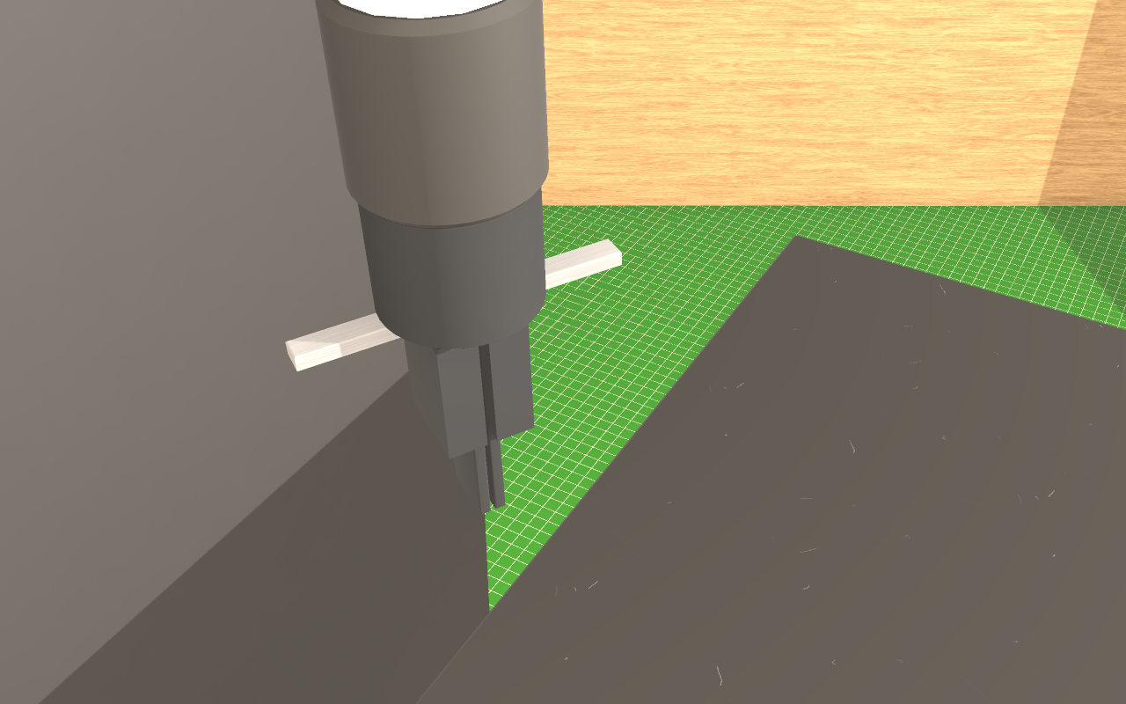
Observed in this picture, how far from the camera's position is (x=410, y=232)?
34.1 centimetres

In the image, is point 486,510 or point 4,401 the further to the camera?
point 4,401

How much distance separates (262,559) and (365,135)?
29.49 inches

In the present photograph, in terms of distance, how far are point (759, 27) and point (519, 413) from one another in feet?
7.035

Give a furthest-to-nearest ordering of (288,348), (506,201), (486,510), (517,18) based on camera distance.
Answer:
(486,510) → (288,348) → (506,201) → (517,18)

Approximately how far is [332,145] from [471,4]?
63.4cm

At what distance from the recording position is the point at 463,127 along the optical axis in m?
0.316

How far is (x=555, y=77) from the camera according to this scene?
2461 mm

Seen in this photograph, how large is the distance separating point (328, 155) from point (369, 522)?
0.394 meters

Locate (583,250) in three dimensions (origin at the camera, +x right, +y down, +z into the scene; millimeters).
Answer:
(7, -35, 406)

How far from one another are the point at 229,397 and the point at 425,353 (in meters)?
0.551

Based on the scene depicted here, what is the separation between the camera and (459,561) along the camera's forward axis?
1.354m

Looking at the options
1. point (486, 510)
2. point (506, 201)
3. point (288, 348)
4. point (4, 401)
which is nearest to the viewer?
point (506, 201)

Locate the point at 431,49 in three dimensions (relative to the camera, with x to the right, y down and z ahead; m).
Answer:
(-0.033, -0.077, 0.300)

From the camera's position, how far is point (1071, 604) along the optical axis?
64.1 centimetres

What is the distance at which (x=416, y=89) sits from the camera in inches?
12.09

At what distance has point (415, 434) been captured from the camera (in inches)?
46.05

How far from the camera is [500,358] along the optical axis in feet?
1.278

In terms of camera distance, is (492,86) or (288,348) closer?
(492,86)

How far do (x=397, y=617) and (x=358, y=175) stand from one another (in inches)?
38.96

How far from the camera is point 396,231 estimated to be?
34.3 centimetres

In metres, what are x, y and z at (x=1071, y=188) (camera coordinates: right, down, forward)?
(1.133, -0.364, 2.633)

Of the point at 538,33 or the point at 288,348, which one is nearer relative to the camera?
the point at 538,33
